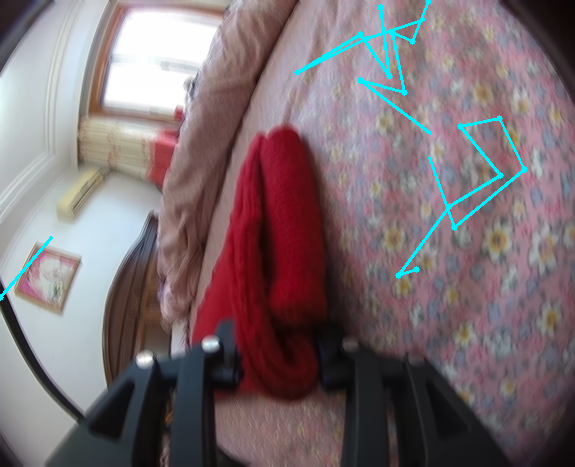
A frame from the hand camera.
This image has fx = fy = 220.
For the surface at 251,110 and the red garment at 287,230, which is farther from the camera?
the surface at 251,110
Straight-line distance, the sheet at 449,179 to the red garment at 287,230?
7 centimetres
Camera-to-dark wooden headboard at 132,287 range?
152 centimetres
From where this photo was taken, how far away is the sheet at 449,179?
5 centimetres
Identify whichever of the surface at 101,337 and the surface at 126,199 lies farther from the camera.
the surface at 126,199
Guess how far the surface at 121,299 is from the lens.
140 centimetres
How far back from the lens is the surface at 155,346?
123 centimetres
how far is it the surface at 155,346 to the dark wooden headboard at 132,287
58 centimetres
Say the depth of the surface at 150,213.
218 centimetres
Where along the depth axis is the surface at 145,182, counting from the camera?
246 centimetres
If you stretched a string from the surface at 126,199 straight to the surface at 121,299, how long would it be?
135 centimetres
